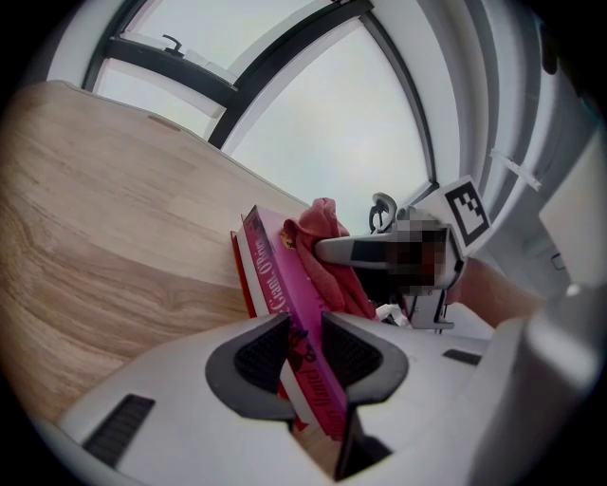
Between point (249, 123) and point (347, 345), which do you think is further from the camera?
point (249, 123)

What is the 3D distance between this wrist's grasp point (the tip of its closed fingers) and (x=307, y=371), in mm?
48

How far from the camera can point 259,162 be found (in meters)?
0.774

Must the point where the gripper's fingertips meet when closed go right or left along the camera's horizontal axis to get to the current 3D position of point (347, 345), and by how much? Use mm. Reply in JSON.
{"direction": "right", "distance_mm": 21}

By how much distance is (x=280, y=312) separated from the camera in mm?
100

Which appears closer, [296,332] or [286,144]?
[296,332]

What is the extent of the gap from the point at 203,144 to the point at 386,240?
488mm

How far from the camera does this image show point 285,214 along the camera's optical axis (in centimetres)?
38.9

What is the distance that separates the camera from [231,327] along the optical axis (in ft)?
0.261

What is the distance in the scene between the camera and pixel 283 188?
93.8 centimetres

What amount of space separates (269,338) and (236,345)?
24 millimetres

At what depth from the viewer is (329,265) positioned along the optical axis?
5.69 inches

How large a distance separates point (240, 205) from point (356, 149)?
37.19 inches

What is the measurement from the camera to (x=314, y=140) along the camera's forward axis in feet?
2.479

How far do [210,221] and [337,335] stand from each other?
202 millimetres

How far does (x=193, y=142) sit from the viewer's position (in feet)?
0.926

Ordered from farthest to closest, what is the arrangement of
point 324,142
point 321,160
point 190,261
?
point 321,160, point 324,142, point 190,261

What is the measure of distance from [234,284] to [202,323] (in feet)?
0.181

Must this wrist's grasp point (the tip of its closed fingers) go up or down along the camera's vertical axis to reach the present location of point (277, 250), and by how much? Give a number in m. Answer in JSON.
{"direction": "up", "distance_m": 0.046}

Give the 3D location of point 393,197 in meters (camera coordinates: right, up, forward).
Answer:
(0.898, 0.440, 1.256)

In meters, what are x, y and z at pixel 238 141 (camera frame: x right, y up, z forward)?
(-0.353, 0.552, 0.656)

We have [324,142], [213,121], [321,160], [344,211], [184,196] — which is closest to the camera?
[184,196]

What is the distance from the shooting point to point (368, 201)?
121.3cm

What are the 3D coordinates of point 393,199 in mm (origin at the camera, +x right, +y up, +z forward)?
(331, 155, 464)

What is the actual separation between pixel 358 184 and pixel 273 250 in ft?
3.725

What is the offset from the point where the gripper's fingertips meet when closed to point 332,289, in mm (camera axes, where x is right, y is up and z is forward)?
(20, 9, 19)
